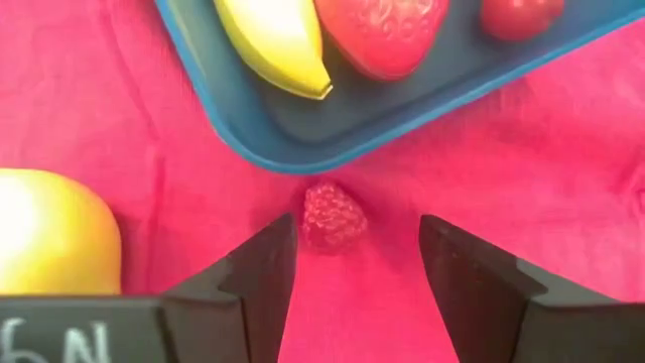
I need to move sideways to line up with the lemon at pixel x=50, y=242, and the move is 0.09 m left.
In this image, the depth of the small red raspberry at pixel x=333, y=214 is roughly 0.13 m.
